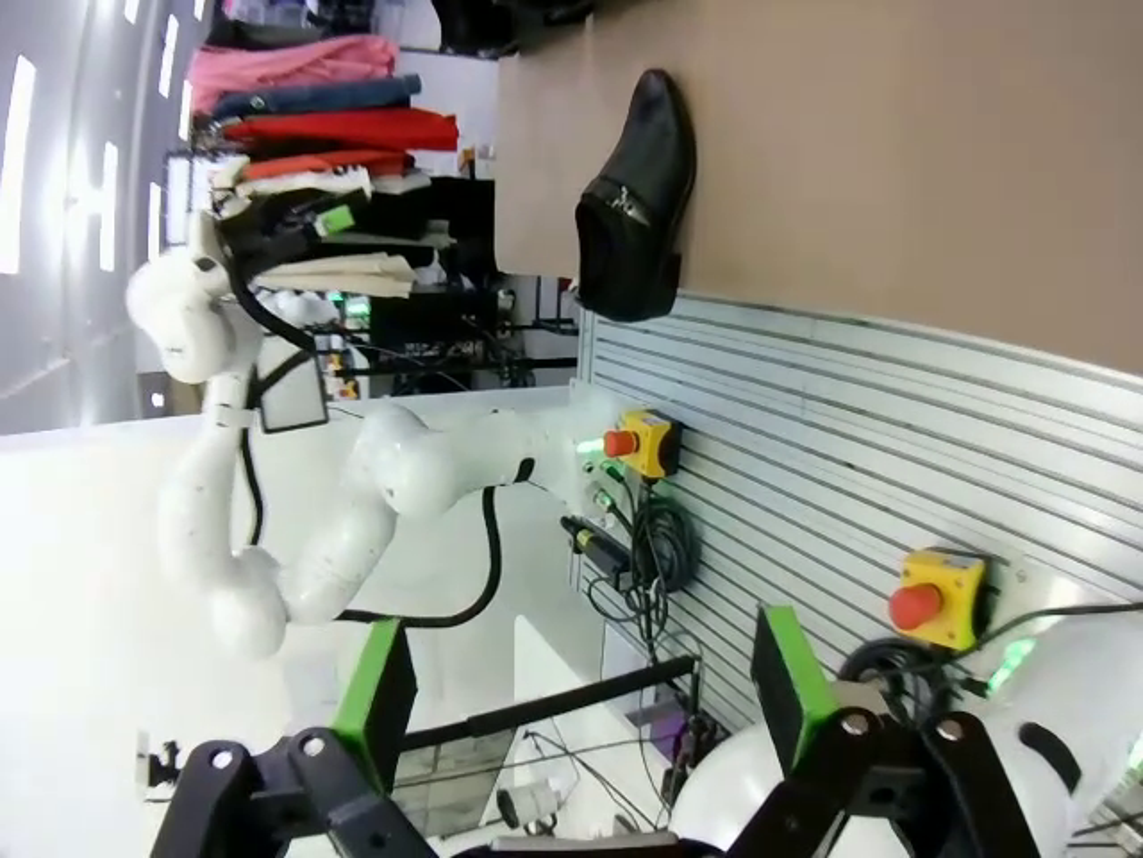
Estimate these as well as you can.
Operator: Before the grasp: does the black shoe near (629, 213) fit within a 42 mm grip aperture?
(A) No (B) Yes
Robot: A
